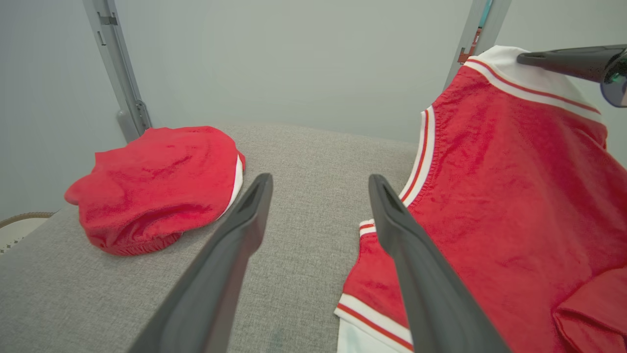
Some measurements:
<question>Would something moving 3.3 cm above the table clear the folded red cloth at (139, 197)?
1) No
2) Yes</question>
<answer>1) No</answer>
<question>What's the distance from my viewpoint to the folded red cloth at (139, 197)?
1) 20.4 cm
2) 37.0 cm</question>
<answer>1) 20.4 cm</answer>
